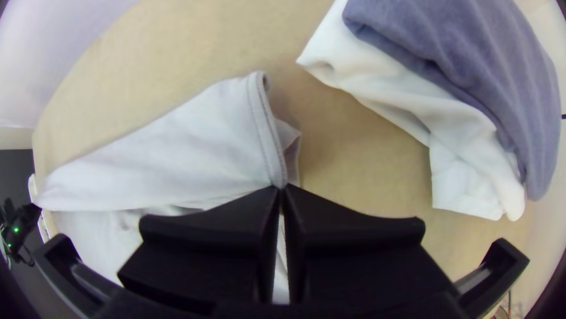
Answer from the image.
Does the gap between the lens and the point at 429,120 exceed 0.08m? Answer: yes
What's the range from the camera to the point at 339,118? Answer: around 0.144m
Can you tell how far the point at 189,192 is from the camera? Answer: around 0.130m
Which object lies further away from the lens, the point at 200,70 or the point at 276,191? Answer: the point at 200,70
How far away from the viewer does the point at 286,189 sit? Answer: around 0.091m
